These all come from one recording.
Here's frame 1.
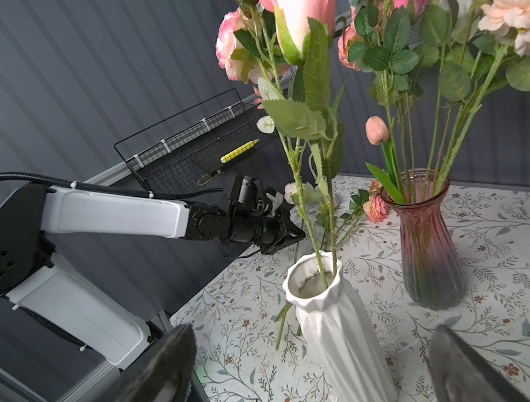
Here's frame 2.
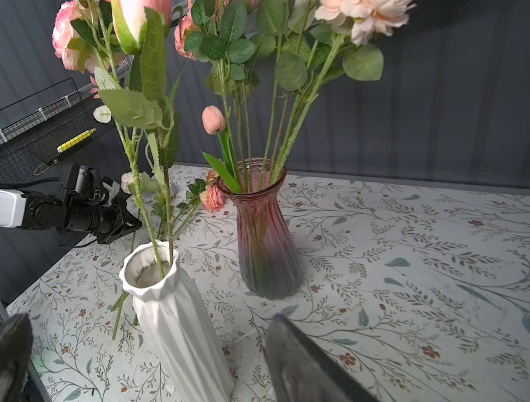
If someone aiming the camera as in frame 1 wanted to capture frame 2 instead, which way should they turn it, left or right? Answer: right
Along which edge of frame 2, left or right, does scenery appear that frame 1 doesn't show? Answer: right
